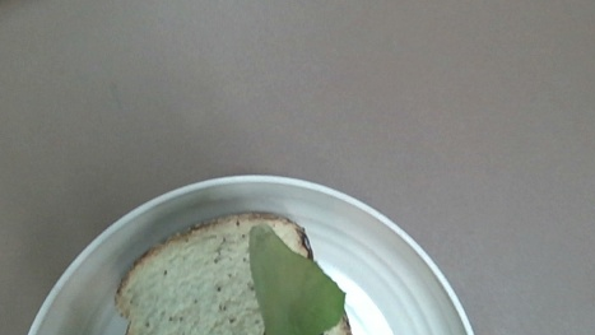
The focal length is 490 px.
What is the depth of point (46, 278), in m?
0.234
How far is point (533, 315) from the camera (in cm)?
23.8
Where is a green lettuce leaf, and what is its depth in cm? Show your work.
Location: (298, 299)
Edges: (259, 304), (336, 286)
Apparent span = √((336 - 259)² + (304 - 286)²) = 79 px
Real span ≈ 2.3 cm
Depth = focal length · real span / apparent span = 490 · 2.3 / 79 = 14.3 cm
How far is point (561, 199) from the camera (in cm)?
25.0
